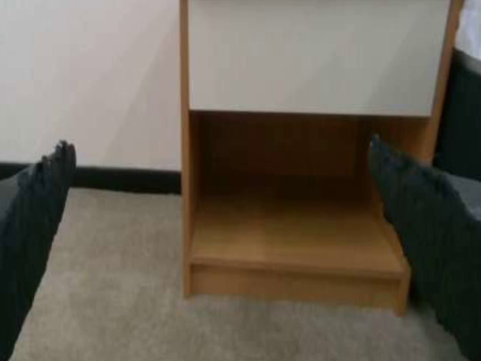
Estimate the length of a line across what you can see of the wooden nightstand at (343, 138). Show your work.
True span ≈ 38.3 cm
Opposite edges: (181, 138), (436, 138)
Span in pixels = 436 - 181 = 255 px
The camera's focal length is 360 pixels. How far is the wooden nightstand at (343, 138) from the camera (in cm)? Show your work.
Distance = focal length * true span / span in pixels = 360 * 38.3 / 255 = 54.1 cm
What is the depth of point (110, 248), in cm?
79.0
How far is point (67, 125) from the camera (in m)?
0.949
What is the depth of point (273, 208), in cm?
76.5
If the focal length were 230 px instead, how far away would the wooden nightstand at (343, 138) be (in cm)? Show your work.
Distance = focal length * true span / span in pixels = 230 * 38.3 / 255 = 34.5 cm
